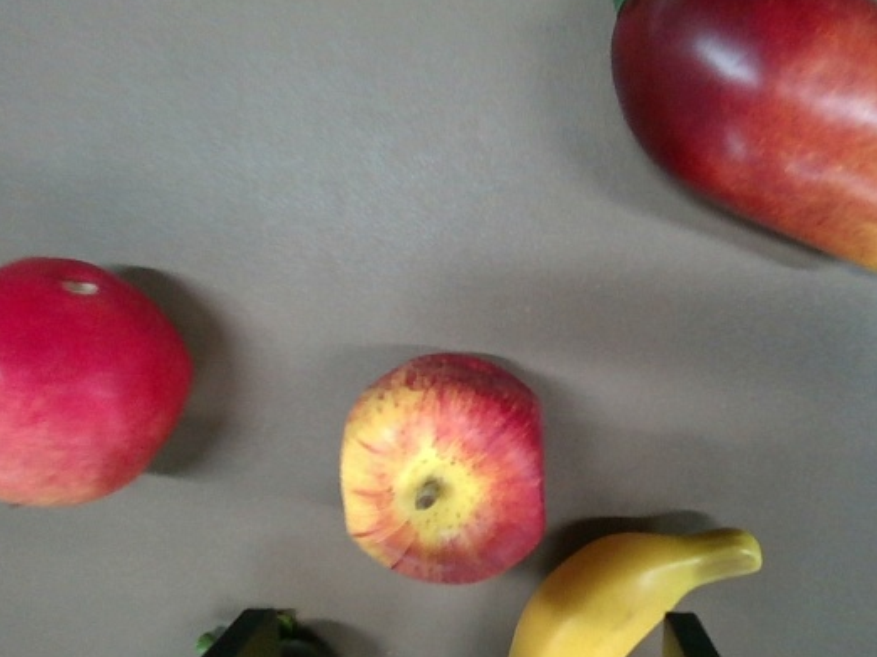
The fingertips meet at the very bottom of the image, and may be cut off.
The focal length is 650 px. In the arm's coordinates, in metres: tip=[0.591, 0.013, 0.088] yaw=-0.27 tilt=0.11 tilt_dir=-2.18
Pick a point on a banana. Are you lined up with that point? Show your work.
Banana: pixel (597, 605)
Going straight down, the gripper lands at: (481, 583)
Offset right in the image ≈ 0.038 m
Offset up in the image ≈ -0.022 m
Image right, in the arm's axes = (cos(yaw), sin(yaw)) = (cos(-0.27), sin(-0.27)) = (0.964, -0.267)
Image up, in the arm's axes = (-sin(yaw), cos(yaw)) = (0.267, 0.964)
Move = offset right × image right + offset up × image up = 0.038 × (0.964, -0.267) + (-0.022) × (0.267, 0.964) = (0.031, -0.031) m
Target = tip + move = (0.591, 0.013) + (0.031, -0.031) = (0.622, -0.018) m
Distance to move = √(0.031² + (-0.031)²) = 0.044 m
Lined up (within 0.02 m)? 0.044 ≥ 0.02, so no
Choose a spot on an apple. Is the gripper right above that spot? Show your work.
Apple: pixel (444, 436)
Going straight down, the gripper lands at: (481, 583)
Offset right in the image ≈ -0.009 m
Offset up in the image ≈ 0.047 m
Image right, in the arm's axes = (cos(yaw), sin(yaw)) = (cos(-0.27), sin(-0.27)) = (0.964, -0.267)
Image up, in the arm's axes = (-sin(yaw), cos(yaw)) = (0.267, 0.964)
Move = offset right × image right + offset up × image up = -0.009 × (0.964, -0.267) + 0.047 × (0.267, 0.964) = (0.004, 0.048) m
Target = tip + move = (0.591, 0.013) + (0.004, 0.048) = (0.595, 0.061) m
Distance to move = √(0.004² + 0.048²) = 0.048 m
Lined up (within 0.02 m)? 0.048 ≥ 0.02, so no
